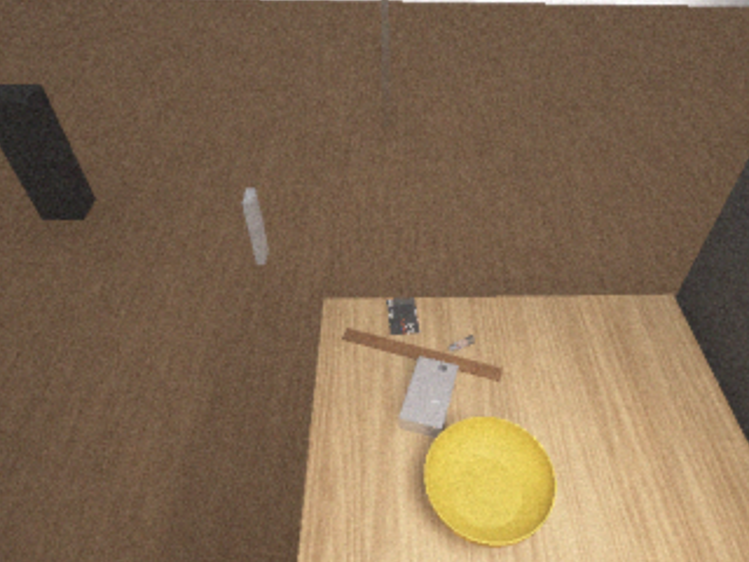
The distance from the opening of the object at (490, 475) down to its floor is 5.3 cm.
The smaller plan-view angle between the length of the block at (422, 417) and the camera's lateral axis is 72°.
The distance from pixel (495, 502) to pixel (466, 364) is 23.7 cm.
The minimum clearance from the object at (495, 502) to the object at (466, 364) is 11.0 cm.
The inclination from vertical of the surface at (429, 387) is 90°.
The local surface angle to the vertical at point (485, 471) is 89°.
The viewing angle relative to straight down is 44°.
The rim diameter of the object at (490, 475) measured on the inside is 17.5 cm.
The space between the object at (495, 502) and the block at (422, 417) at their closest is 1.6 cm.
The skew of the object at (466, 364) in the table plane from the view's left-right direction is 20°.
